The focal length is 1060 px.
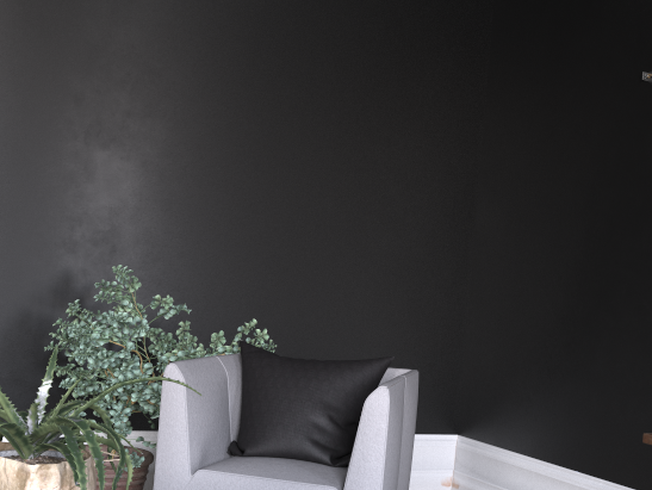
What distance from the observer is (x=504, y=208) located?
5646 mm

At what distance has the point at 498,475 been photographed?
5435 millimetres

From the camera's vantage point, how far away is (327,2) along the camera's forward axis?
18.0ft

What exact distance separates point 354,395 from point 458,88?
99.3 inches

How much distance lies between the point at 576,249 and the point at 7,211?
2.66 meters

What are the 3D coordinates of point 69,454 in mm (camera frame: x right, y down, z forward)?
(-457, 375, 1891)

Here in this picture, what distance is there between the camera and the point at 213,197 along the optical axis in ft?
17.2

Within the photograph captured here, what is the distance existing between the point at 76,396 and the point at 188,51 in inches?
68.4

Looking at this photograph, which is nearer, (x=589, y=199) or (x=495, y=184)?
(x=589, y=199)

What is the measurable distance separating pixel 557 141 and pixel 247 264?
5.49ft

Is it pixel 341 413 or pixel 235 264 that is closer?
pixel 341 413

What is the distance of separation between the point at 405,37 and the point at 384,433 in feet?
9.46

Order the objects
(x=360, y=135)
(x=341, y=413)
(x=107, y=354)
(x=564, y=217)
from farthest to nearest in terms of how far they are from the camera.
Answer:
(x=360, y=135), (x=564, y=217), (x=107, y=354), (x=341, y=413)

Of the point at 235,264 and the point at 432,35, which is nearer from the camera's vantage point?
the point at 235,264

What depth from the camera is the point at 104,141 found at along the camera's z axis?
16.4 ft

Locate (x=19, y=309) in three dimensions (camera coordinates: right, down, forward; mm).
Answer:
(-1394, 294, 4850)

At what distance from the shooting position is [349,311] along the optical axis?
5561 millimetres

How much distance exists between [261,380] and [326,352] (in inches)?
64.4

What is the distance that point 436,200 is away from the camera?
5.78 meters

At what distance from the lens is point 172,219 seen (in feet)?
16.9

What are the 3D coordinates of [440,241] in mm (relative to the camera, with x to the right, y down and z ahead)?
(629, -19, 5794)

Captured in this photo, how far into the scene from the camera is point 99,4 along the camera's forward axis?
500cm

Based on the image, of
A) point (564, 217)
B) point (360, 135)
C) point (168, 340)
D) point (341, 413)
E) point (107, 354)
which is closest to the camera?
point (341, 413)
